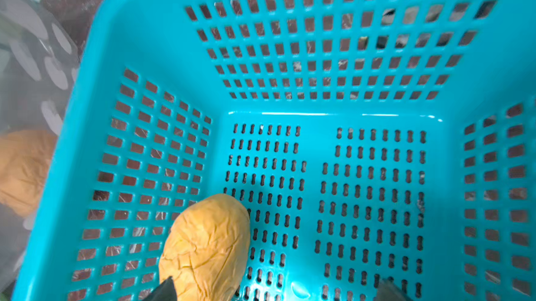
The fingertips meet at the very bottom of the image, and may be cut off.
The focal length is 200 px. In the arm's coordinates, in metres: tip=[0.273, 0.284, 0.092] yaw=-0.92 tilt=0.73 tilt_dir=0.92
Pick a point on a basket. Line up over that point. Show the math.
Basket: at (373, 115)
Where the gripper would land: (297, 262)
Gap right in the image ≈ 0.068 m
Gap up in the image ≈ 0.112 m
Image right, in the arm's axes = (cos(yaw), sin(yaw)) = (cos(-0.92), sin(-0.92)) = (0.606, -0.796)
Image up, in the arm's axes = (-sin(yaw), cos(yaw)) = (0.796, 0.606)
Move = gap right * image right + gap up * image up = 0.068 * (0.606, -0.796) + 0.112 * (0.796, 0.606) = (0.130, 0.014) m
New position = tip + move = (0.273, 0.284) + (0.130, 0.014) = (0.403, 0.298) m
Length of the move = sqrt(0.130^2 + 0.014^2) = 0.131 m
Lined up already (within 0.02 m)? 0.131 >= 0.02, so no
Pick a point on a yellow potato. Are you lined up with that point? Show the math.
Yellow potato: at (203, 259)
Where the gripper would land: (297, 262)
Gap right in the image ≈ -0.054 m
Gap up in the image ≈ 0.007 m
Image right, in the arm's axes = (cos(yaw), sin(yaw)) = (cos(-0.92), sin(-0.92)) = (0.606, -0.796)
Image up, in the arm's axes = (-sin(yaw), cos(yaw)) = (0.796, 0.606)
Move = gap right * image right + gap up * image up = -0.054 * (0.606, -0.796) + 0.007 * (0.796, 0.606) = (-0.027, 0.047) m
New position = tip + move = (0.273, 0.284) + (-0.027, 0.047) = (0.246, 0.331) m
Length of the move = sqrt((-0.027)^2 + 0.047^2) = 0.054 m
Lined up (within 0.02 m)? 0.054 >= 0.02, so no
